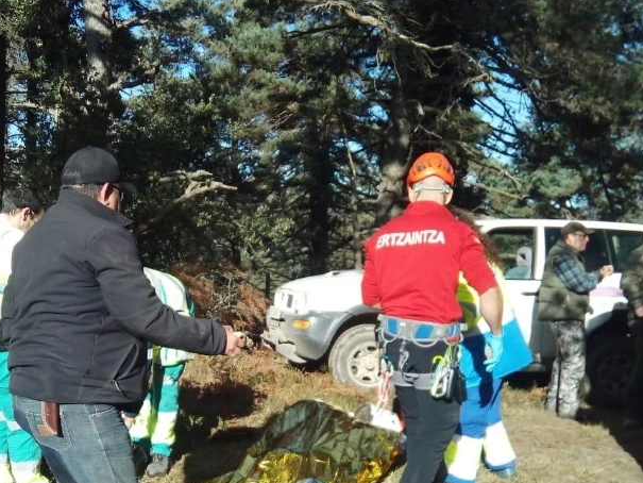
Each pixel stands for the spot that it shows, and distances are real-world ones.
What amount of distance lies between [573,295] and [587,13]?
25.8 ft

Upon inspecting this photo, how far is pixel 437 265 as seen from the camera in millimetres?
3829

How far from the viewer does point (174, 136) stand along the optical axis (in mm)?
10151

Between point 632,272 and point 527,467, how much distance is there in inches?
81.4

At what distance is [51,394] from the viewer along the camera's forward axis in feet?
9.27

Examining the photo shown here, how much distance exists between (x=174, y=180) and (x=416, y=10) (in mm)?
5047

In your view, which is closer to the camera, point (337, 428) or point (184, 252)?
point (337, 428)

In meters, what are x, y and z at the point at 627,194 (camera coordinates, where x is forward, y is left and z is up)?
(17.40, -6.35, 0.97)

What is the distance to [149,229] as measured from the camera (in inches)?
390

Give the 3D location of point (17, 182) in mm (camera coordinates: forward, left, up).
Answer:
(10808, 4089, 793)

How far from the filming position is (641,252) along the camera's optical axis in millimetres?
6750

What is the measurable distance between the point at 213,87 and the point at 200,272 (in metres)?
6.80

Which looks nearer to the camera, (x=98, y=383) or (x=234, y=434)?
(x=98, y=383)

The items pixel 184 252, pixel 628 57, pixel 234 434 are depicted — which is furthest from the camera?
pixel 628 57

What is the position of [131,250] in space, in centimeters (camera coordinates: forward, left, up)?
(289, 68, -3)

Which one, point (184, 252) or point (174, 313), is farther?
point (184, 252)

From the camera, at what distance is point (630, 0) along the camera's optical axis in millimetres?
15398

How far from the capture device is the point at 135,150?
992cm

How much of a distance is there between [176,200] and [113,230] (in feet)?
23.1

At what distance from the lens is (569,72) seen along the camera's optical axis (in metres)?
13.4

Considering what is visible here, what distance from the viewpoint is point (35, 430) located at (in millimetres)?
2922

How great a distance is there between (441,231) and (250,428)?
10.5 feet

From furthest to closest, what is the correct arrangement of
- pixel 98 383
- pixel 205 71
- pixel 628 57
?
pixel 205 71, pixel 628 57, pixel 98 383
